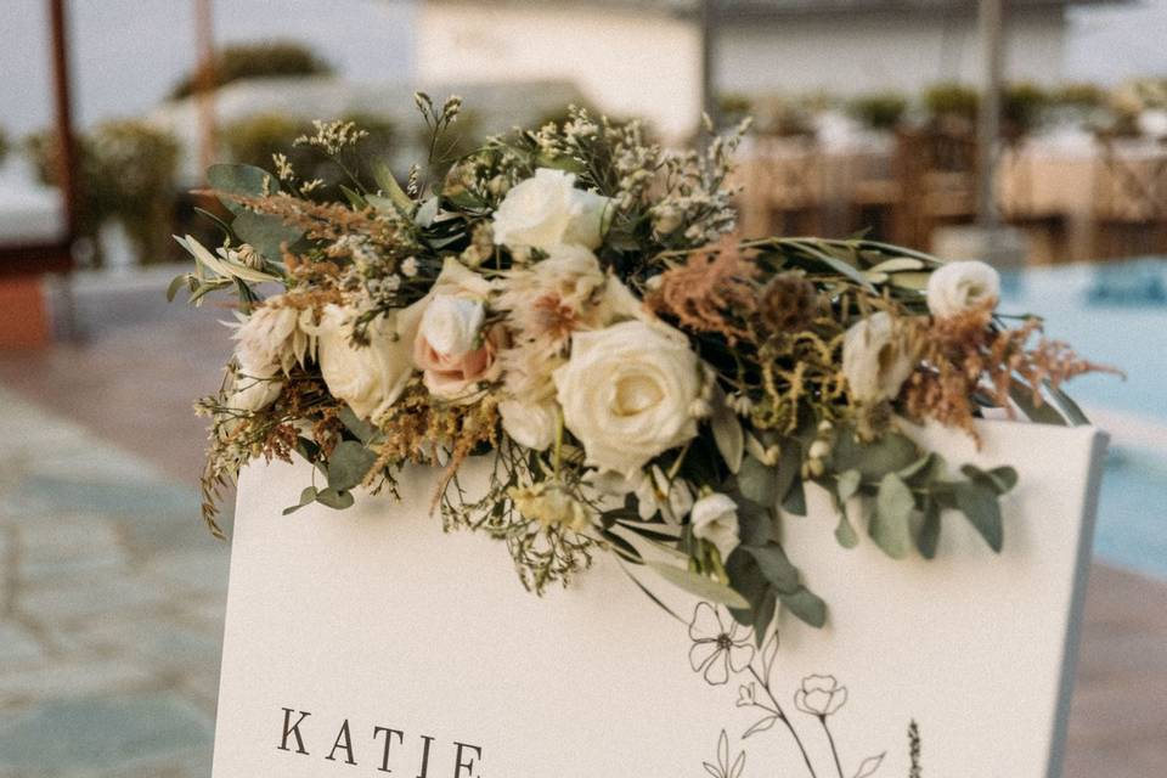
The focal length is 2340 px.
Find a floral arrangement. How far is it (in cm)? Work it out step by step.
Pixel: (608, 356)
Edge pixels: (178, 283), (1075, 422)
Apparent span = √((1075 − 178)² + (422 − 283)²) = 908 px
Actual span ≈ 48.1 cm
Distance = focal length × actual span / apparent span = 2340 × 48.1 / 908 = 124.0 cm
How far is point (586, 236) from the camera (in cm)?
123.5
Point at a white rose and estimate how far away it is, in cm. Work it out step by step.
Pixel: (629, 393)
Edge pixels: (603, 468), (652, 325)
Apparent span = √((652 − 603)² + (468 − 325)²) = 151 px
Actual span ≈ 7.7 cm
Distance = focal length × actual span / apparent span = 2340 × 7.7 / 151 = 119.3 cm
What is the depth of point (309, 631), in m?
1.40
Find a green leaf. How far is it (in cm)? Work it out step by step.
Pixel: (700, 586)
Edge pixels: (648, 563), (749, 605)
Apparent span = √((749 − 648)² + (605 − 563)²) = 109 px
Actual span ≈ 5.7 cm
Distance = focal length × actual span / apparent span = 2340 × 5.7 / 109 = 122.4 cm
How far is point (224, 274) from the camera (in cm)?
136.3
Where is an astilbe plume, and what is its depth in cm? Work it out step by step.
Pixel: (710, 292)
Edge pixels: (646, 298), (755, 292)
Apparent span = √((755 − 646)² + (298 − 292)²) = 109 px
Actual span ≈ 5.6 cm
Distance = focal length × actual span / apparent span = 2340 × 5.6 / 109 = 120.2 cm
